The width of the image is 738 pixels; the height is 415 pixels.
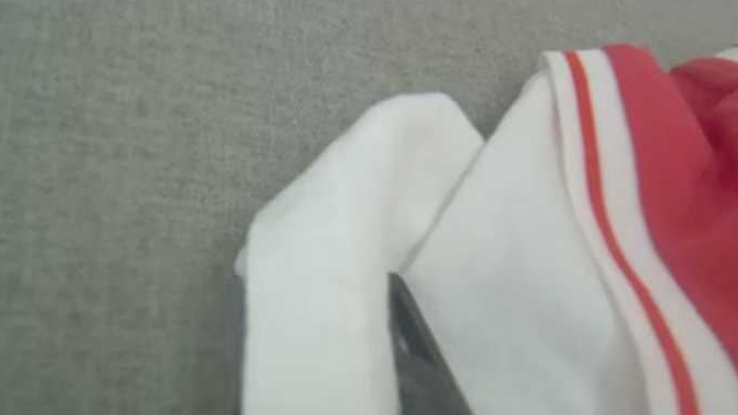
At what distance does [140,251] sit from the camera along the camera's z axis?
3.46 inches

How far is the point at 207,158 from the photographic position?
10.1cm

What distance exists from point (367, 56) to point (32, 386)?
10.0 cm

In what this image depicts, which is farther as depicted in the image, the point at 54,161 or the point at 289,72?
the point at 289,72

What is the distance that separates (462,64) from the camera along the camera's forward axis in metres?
0.146

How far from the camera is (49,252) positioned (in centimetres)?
8.2

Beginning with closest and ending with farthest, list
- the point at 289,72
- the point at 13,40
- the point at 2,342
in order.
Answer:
the point at 2,342
the point at 13,40
the point at 289,72

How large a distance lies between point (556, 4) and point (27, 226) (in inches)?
6.58

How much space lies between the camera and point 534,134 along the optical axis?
120 mm

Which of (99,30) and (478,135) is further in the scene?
(478,135)

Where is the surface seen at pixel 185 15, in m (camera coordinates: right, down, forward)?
(-0.039, -0.041, 0.114)

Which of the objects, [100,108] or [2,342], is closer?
[2,342]

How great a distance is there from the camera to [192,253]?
0.301 feet

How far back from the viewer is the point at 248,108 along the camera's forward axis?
0.110m

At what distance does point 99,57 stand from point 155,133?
0.062ft

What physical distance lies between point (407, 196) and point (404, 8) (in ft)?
0.211

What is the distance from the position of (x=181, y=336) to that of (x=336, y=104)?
0.062 meters

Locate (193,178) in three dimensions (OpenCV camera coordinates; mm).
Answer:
(-33, -5, 98)

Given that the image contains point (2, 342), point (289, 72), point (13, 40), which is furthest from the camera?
point (289, 72)

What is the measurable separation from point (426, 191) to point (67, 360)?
0.073m

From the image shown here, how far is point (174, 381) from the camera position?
8.2cm

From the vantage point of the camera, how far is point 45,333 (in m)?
0.076

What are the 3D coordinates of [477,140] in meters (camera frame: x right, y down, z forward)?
(0.025, -0.015, 0.124)
